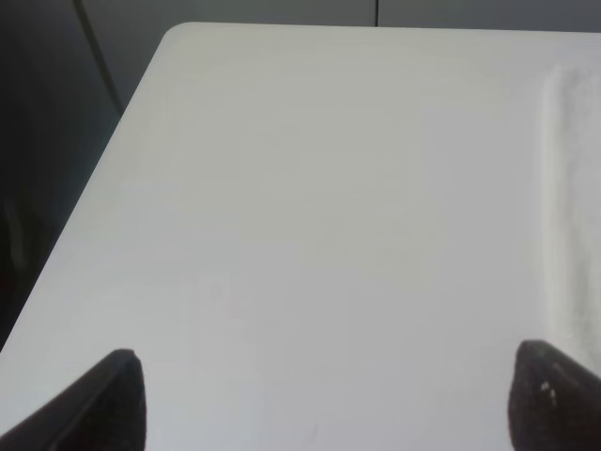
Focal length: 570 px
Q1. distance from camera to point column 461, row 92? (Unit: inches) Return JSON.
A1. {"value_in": 22.9}

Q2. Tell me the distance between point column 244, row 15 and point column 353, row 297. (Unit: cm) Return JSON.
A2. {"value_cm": 49.2}

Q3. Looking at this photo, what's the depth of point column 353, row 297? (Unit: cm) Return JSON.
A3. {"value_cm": 43.1}

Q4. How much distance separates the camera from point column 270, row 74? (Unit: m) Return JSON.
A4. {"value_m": 0.615}

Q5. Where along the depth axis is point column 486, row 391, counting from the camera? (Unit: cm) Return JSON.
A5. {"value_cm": 38.1}

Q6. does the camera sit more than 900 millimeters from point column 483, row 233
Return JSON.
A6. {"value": false}

